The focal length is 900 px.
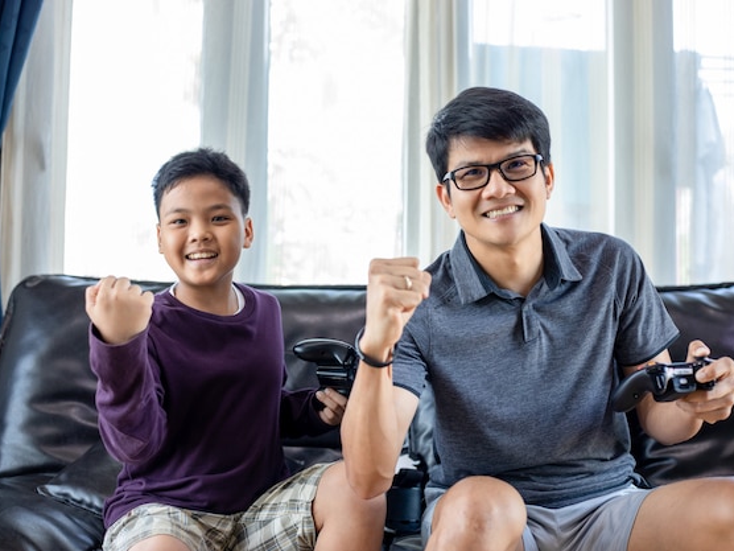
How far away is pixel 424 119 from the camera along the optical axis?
260 cm

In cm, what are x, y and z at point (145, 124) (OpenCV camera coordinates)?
(-63, -43, 257)

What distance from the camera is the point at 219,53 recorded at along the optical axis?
258 centimetres

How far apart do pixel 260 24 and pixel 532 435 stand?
1537 mm

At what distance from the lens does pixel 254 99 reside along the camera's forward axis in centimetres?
259

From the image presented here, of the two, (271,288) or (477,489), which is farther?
(271,288)

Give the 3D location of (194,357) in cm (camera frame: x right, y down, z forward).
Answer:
(-31, 15, 165)

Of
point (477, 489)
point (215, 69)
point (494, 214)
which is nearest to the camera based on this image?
point (477, 489)

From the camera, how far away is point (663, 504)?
1.43 metres

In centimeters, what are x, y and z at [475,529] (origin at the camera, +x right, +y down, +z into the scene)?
(16, 37, 132)

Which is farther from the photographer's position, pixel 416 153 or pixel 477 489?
pixel 416 153

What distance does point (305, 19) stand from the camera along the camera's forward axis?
2.62 metres

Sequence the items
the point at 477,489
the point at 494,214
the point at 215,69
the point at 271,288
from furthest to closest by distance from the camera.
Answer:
the point at 215,69, the point at 271,288, the point at 494,214, the point at 477,489

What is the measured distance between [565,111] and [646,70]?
10.6 inches

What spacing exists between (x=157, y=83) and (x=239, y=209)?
966 mm

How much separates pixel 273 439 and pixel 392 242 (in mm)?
1025

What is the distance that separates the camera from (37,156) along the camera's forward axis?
2.51 meters

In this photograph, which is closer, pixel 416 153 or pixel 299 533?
pixel 299 533

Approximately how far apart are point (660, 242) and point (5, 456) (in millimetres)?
1870

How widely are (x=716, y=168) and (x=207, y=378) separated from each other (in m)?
1.76

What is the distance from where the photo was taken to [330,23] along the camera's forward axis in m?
2.62

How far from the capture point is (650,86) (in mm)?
2673

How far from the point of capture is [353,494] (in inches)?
59.8
